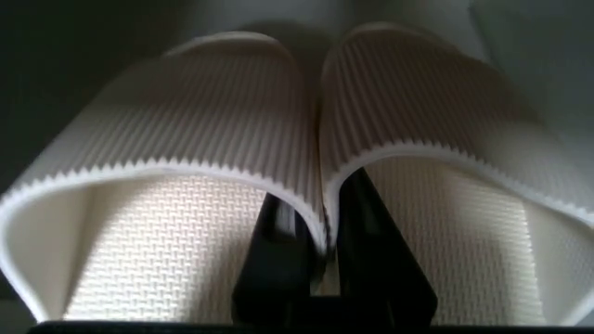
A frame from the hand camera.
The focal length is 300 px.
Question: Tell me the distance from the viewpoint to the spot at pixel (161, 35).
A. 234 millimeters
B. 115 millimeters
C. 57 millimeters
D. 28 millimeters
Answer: A.

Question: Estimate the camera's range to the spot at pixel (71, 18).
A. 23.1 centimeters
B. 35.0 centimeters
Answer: A.

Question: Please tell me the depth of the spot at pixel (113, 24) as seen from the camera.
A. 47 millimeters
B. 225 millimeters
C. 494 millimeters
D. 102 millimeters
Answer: B.

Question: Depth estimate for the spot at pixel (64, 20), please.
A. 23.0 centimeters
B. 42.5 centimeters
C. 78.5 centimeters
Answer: A.

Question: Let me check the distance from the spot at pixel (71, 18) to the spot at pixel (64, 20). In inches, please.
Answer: 0.2 inches

